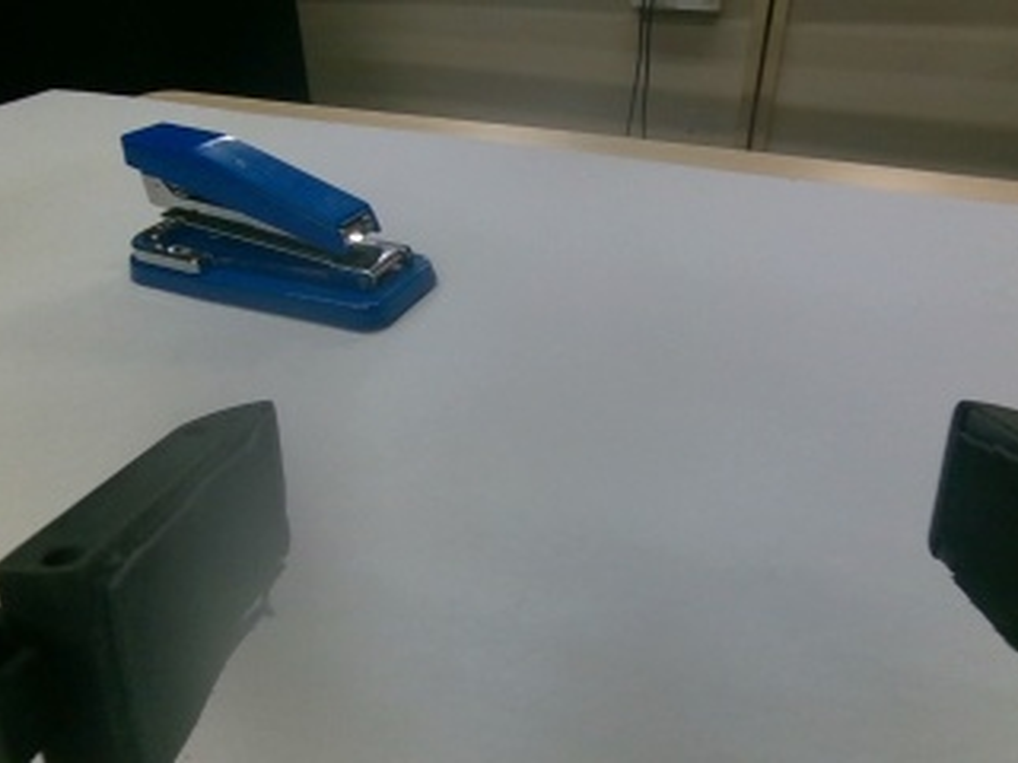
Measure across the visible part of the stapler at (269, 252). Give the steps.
Actual size ≈ 5.7 cm
Edges: (258, 306), (287, 166)
Apparent size = √((287 − 258)² + (306 − 166)²) = 143 px
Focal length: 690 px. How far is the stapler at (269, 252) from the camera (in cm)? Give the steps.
Depth = focal length × actual size / apparent size = 690 × 5.7 / 143 = 27.5 cm
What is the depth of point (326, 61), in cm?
154.8
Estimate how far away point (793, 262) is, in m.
0.299
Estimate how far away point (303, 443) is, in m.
0.213
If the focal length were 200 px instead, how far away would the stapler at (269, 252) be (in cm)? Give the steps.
Depth = focal length × actual size / apparent size = 200 × 5.7 / 143 = 8.0 cm
